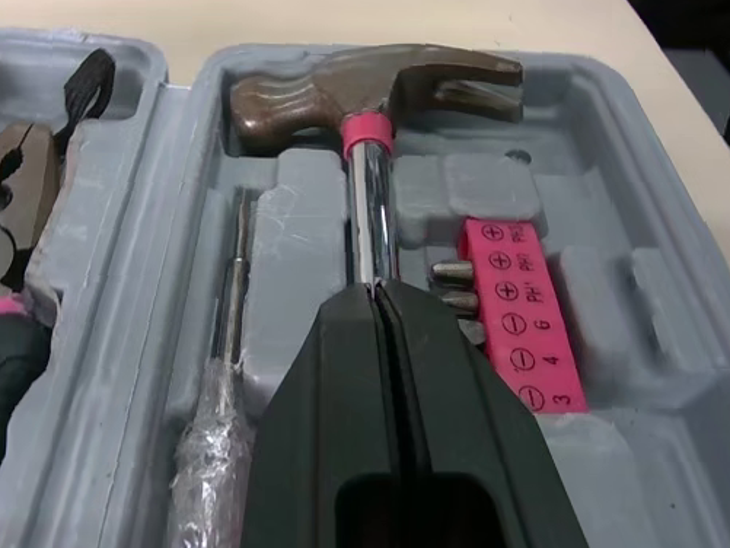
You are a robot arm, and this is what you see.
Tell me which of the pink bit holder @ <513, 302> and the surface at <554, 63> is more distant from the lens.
surface at <554, 63>
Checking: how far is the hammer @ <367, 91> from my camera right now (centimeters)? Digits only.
14.0
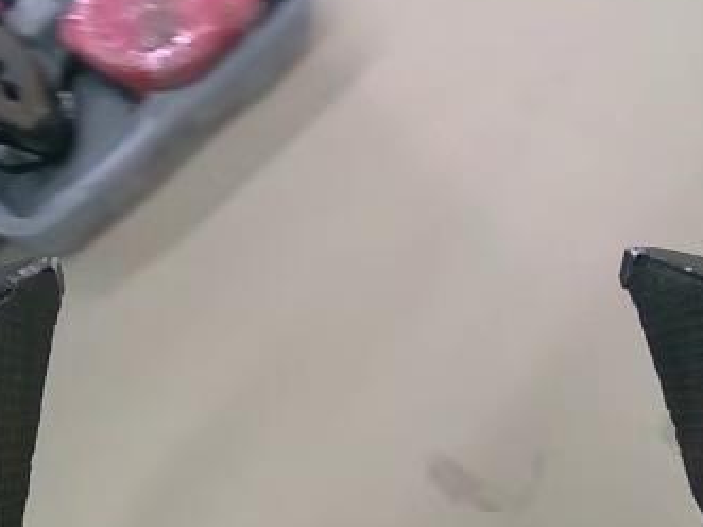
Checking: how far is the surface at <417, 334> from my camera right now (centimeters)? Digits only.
21.0
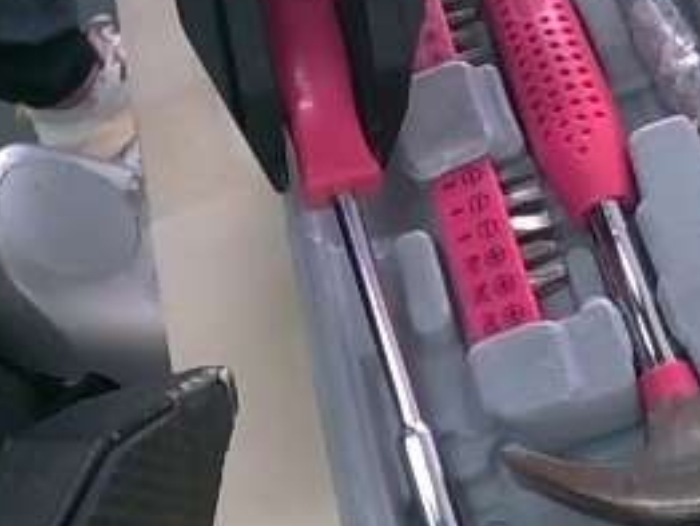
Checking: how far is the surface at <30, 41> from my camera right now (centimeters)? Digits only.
111.5
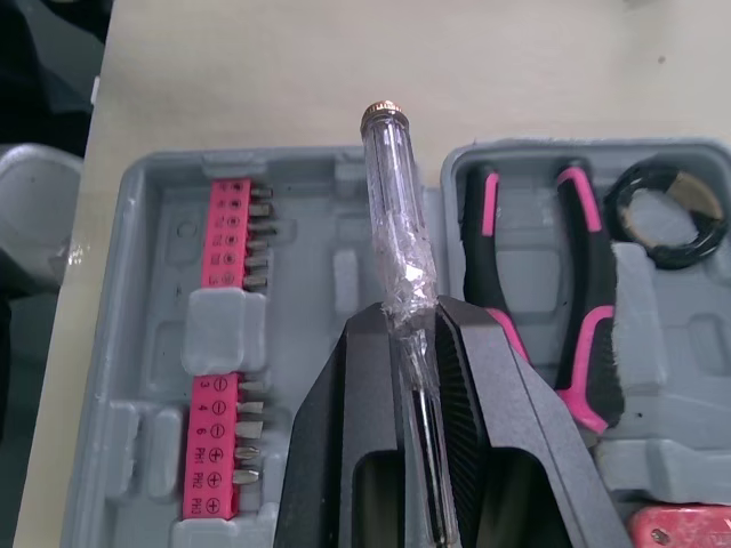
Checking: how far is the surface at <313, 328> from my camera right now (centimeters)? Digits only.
16.5
